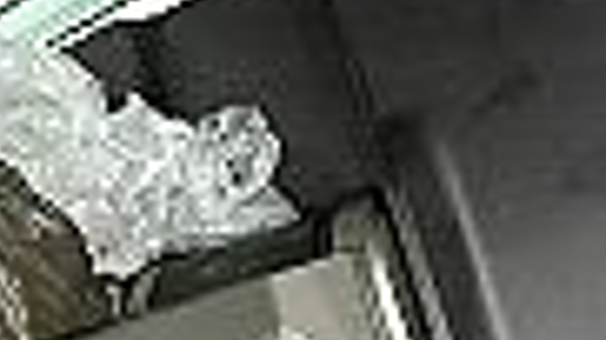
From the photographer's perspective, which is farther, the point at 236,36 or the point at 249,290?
the point at 236,36

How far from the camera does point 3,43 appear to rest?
377 mm

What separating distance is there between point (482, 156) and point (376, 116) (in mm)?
78

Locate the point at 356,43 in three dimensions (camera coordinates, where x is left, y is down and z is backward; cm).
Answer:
(-3.8, -9.1, -44.6)

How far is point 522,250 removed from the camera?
1.275ft

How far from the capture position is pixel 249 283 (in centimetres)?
26.2

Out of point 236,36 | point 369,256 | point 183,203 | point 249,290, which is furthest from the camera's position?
point 236,36

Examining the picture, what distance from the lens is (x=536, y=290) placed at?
1.255ft

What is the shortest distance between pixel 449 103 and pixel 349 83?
0.075 m

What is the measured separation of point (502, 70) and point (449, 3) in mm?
59

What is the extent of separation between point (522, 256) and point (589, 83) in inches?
4.51

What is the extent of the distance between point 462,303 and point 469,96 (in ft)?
0.448

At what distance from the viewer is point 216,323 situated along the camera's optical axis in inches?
9.06

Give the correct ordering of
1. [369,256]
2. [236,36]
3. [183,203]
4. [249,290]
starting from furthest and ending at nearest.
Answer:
[236,36] > [183,203] > [369,256] > [249,290]

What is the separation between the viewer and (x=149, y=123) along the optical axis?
1.277 ft

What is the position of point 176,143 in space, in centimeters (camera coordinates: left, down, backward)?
(8.4, -1.7, -39.5)

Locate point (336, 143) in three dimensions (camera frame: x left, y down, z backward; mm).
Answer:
(-24, -19, -449)

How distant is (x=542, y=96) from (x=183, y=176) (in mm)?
238

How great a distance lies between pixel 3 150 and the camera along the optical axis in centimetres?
35.8

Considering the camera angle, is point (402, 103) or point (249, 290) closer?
point (249, 290)

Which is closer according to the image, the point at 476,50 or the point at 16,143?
the point at 16,143

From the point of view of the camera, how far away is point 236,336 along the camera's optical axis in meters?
0.239

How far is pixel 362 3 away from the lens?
0.447 m
